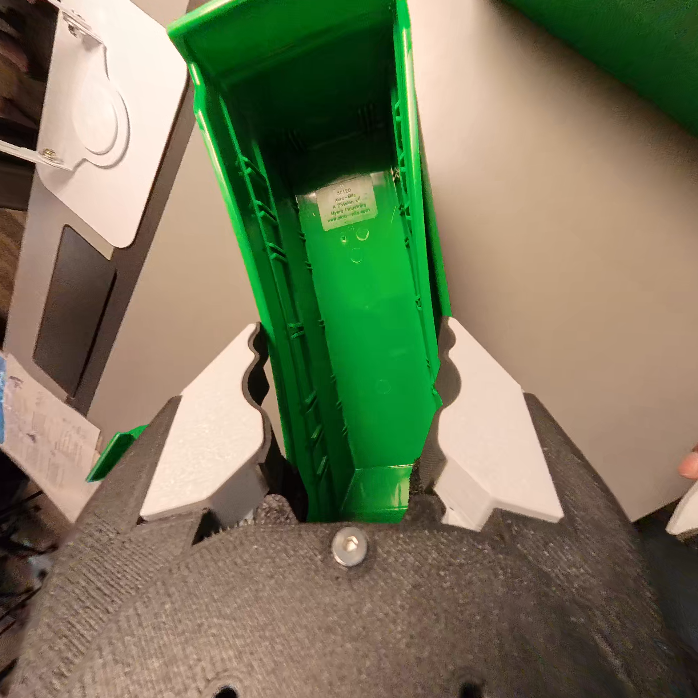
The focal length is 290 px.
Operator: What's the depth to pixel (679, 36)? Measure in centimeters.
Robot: 14.7
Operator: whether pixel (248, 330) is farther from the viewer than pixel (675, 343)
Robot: Nope
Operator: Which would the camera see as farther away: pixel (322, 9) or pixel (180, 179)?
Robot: pixel (180, 179)
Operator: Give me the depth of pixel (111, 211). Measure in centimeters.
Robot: 35.0
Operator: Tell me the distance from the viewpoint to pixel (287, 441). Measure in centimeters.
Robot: 14.9
